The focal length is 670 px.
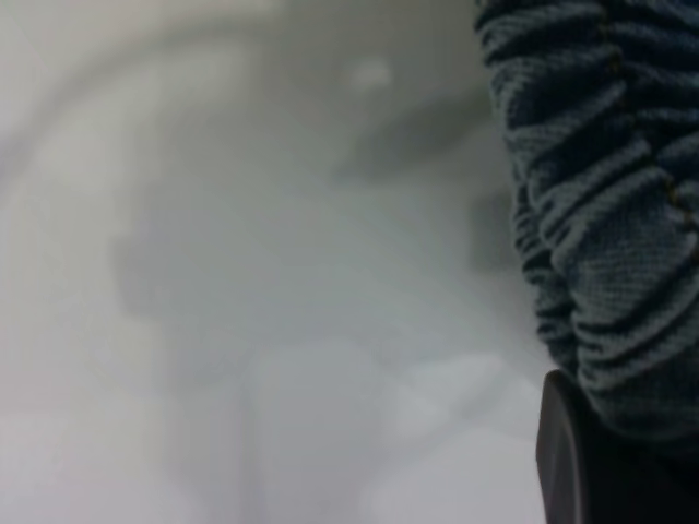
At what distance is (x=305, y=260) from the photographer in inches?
8.32

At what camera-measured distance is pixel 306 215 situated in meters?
0.207

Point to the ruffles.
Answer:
[601, 217]

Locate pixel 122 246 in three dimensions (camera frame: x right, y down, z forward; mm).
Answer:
(-71, -7, 204)

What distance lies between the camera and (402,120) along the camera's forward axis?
0.201m

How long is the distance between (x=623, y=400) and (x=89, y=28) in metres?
0.165

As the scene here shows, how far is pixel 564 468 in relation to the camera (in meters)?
0.110

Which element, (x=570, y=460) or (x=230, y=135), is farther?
(x=230, y=135)

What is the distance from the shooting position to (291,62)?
0.194 metres

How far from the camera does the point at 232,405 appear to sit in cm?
22.4

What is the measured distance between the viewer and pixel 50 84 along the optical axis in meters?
0.189

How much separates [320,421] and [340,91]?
0.110m

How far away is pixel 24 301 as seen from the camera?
206 mm

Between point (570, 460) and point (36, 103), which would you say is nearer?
point (570, 460)

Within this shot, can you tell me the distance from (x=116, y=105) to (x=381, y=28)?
0.079 metres

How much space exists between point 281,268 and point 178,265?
0.103ft

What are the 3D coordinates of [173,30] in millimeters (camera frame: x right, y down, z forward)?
(-51, -67, 188)

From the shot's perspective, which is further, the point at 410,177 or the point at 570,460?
the point at 410,177
